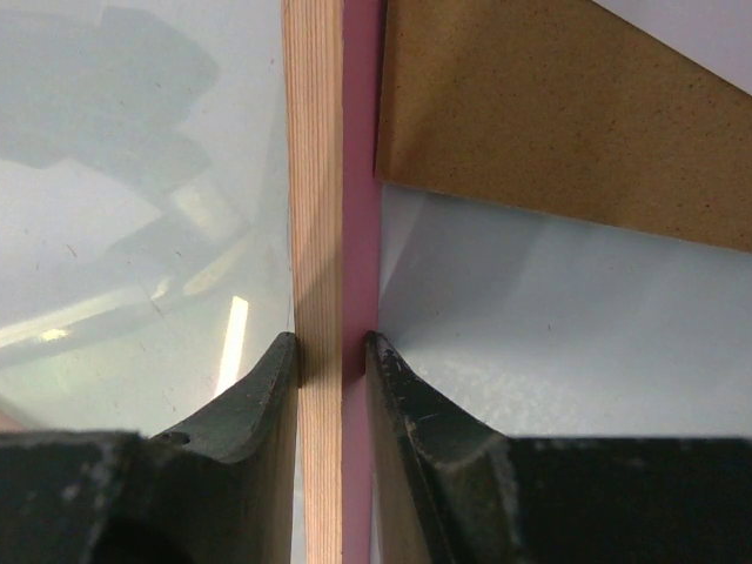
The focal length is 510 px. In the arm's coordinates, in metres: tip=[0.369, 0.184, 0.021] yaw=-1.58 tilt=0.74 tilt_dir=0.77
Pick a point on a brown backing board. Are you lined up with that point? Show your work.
Brown backing board: pixel (550, 114)
Going straight down, the gripper lands at: (333, 342)
Error right in the picture ≈ 0.049 m
Error up in the picture ≈ 0.065 m
Picture right, in the arm's axes = (cos(yaw), sin(yaw)) = (cos(-1.58), sin(-1.58)) = (-0.009, -1.000)
Picture up, in the arm's axes = (-sin(yaw), cos(yaw)) = (1.000, -0.009)
Move = error right × picture right + error up × picture up = 0.049 × (-0.009, -1.000) + 0.065 × (1.000, -0.009) = (0.065, -0.050) m
Target = tip + move = (0.369, 0.184) + (0.065, -0.050) = (0.434, 0.134) m
Length of the move = √(0.065² + (-0.050)²) = 0.082 m
Lined up (within 0.02 m)? 0.082 ≥ 0.02, so no
